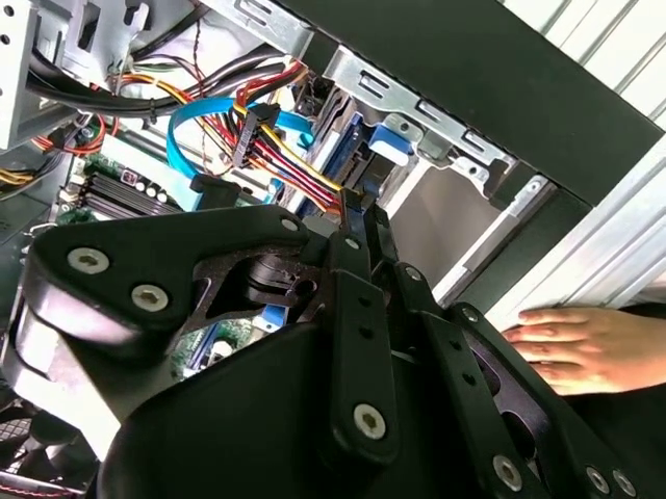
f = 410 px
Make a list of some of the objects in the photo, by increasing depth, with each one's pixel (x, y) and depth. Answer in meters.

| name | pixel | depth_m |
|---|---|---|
| black cable connector | [216, 193] | 0.134 |
| black cable connector | [260, 114] | 0.145 |
| black cable | [263, 137] | 0.149 |
| multicolored power cable | [270, 153] | 0.153 |
| blue flat cable | [206, 106] | 0.183 |
| black cable | [45, 79] | 0.204 |
| black cable connector | [62, 135] | 0.275 |
| multicolored power cable | [44, 143] | 0.275 |
| black cable | [150, 48] | 0.288 |
| black cable | [50, 165] | 0.313 |

